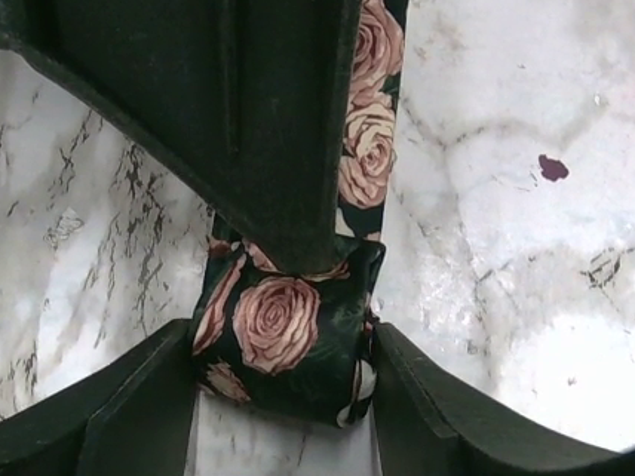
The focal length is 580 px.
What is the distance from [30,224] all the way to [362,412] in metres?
0.101

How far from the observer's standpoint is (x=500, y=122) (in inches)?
7.04

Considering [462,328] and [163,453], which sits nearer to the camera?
[163,453]

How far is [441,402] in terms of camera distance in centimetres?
9.2

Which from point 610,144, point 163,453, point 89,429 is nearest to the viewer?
point 89,429

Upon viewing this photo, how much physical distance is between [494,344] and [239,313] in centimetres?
7.5

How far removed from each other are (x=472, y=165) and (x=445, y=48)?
39 mm

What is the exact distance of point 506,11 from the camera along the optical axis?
19.0 cm

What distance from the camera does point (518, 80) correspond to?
0.602 feet

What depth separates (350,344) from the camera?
0.124 metres

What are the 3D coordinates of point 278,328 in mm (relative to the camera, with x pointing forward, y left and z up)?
(125, 9, -20)

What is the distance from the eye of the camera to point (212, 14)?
3.74 inches

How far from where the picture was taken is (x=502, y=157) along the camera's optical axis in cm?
17.6

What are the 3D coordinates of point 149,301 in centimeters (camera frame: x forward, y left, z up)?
(15.3, 4.5, -1.7)

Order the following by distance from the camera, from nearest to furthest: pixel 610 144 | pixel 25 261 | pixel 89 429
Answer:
pixel 89 429, pixel 25 261, pixel 610 144

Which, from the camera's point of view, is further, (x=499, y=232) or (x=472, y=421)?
(x=499, y=232)

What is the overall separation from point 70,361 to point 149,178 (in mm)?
53

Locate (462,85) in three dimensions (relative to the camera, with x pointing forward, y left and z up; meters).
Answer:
(0.181, -0.044, 0.047)

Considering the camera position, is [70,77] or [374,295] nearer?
[70,77]

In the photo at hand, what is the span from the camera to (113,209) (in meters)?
0.159

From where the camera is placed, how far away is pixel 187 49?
0.099m

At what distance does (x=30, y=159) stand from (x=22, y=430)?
0.104 m

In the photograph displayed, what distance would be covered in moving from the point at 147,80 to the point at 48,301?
3.04 inches
